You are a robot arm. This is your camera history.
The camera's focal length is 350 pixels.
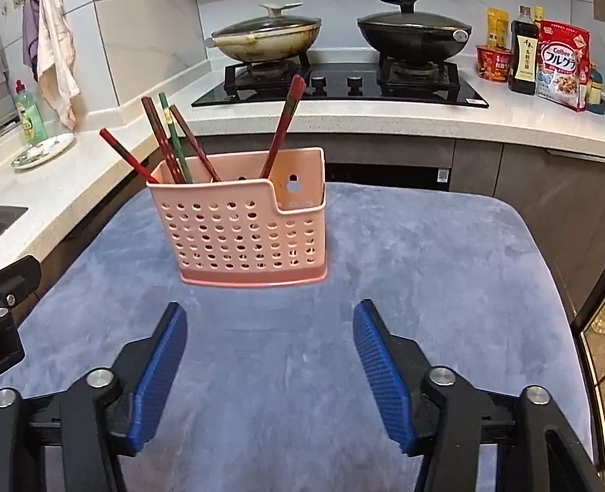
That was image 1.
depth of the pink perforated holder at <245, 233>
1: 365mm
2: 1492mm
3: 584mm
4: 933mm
1

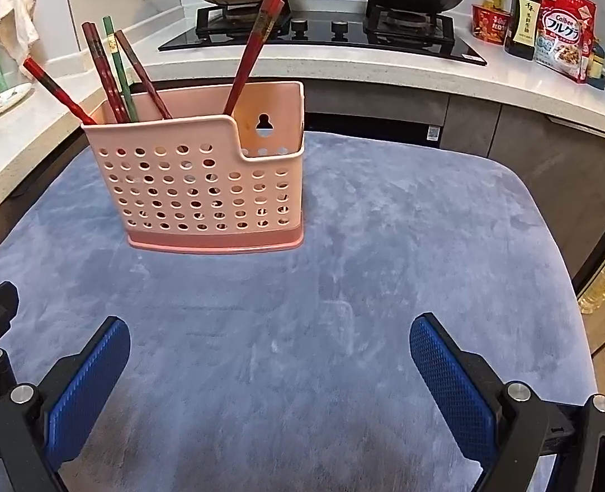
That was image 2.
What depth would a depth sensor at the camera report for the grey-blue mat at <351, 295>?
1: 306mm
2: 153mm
1

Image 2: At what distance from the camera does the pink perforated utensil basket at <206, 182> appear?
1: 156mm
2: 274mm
2

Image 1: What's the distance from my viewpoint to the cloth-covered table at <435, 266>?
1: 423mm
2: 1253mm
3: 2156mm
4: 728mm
1

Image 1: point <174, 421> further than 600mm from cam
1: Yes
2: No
2

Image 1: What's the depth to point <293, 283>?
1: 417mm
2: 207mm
1

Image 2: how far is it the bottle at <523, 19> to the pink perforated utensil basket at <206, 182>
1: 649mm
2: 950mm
2

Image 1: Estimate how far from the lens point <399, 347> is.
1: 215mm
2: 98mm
2

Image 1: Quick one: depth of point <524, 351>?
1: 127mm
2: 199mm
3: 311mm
3

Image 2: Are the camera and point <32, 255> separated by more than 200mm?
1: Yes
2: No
1

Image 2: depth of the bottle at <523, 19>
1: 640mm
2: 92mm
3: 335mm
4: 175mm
1

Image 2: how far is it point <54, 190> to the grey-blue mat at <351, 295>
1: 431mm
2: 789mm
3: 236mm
1

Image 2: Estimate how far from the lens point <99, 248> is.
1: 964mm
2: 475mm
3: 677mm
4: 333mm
4

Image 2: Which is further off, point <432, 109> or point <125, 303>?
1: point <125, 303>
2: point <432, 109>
2

